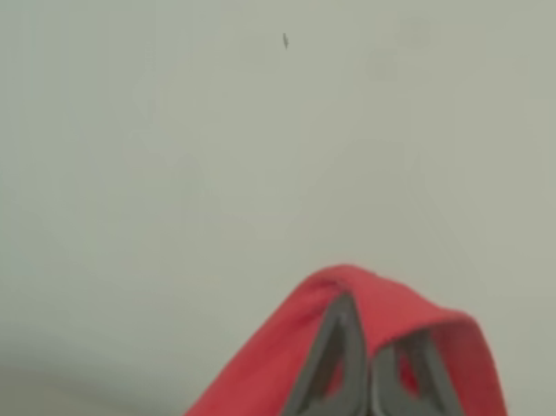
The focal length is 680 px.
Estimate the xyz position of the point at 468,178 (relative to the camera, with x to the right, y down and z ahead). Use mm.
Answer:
(128, -21, 446)

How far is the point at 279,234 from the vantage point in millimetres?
539

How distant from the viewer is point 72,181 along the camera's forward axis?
2.106ft

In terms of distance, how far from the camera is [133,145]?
594 mm

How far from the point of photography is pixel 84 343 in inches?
27.39

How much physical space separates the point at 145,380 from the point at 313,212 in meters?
0.268

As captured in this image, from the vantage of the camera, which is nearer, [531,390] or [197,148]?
[531,390]

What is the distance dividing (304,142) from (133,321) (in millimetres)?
261

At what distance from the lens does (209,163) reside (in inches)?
21.92

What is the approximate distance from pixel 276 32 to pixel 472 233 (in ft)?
0.643

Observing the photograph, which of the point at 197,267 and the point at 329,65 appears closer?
the point at 329,65

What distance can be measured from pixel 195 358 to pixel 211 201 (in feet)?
0.506

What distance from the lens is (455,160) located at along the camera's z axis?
1.469 feet

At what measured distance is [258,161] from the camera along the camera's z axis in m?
0.532

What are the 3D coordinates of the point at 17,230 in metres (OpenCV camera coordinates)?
(-0.245, 0.024, 0.699)

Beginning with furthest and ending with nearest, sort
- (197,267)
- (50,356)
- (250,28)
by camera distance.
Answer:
1. (50,356)
2. (197,267)
3. (250,28)

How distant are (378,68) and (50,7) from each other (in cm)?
29.0

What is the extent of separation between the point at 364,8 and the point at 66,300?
0.412 metres

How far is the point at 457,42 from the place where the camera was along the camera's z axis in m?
0.430

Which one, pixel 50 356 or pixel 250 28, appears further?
pixel 50 356

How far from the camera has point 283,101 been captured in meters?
0.507

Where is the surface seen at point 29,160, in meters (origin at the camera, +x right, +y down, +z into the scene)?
(-0.218, -0.040, 0.662)

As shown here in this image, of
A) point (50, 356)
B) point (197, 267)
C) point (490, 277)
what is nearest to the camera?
point (490, 277)
